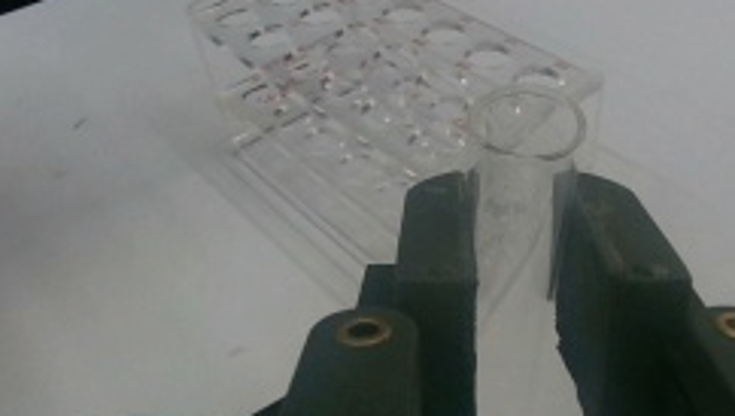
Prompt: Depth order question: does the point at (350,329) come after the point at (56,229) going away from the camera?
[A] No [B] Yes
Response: [A]

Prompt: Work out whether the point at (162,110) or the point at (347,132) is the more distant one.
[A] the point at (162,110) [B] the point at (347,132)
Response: [A]

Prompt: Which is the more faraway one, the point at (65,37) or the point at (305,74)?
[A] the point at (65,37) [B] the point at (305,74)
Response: [A]

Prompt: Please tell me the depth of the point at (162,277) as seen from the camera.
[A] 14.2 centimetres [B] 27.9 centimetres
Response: [B]

